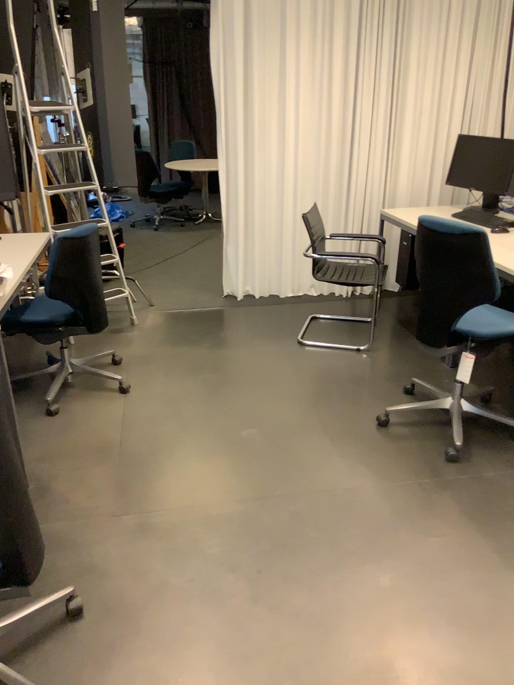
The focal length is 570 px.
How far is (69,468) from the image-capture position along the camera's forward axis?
8.18 feet

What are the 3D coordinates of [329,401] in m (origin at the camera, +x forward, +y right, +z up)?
(3.05, 0.39, -0.36)

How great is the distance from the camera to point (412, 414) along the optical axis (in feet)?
9.39

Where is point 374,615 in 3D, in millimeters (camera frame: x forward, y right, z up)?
(1764, 370, -872)

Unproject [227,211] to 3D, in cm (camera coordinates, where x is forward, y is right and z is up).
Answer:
(439, -22, 96)

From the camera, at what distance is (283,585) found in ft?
6.15

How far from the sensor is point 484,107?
4.27 meters

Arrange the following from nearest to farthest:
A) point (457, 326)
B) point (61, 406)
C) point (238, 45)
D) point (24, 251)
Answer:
1. point (457, 326)
2. point (61, 406)
3. point (24, 251)
4. point (238, 45)

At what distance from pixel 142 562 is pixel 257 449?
0.81m

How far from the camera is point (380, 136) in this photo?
4.27 metres

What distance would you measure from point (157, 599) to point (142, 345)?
211 cm

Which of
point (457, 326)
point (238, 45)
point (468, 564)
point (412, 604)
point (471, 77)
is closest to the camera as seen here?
point (412, 604)

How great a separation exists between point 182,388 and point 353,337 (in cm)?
131

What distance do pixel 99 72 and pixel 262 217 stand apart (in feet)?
4.99

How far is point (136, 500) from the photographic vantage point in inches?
90.1

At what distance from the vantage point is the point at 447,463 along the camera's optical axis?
251cm

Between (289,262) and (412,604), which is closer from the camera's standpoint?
(412,604)

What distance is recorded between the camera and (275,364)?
3486 millimetres

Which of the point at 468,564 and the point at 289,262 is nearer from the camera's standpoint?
the point at 468,564

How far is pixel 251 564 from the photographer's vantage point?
197 cm

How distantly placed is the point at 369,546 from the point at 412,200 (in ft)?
10.3

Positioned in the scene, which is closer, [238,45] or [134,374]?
[134,374]

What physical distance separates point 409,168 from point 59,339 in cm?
292
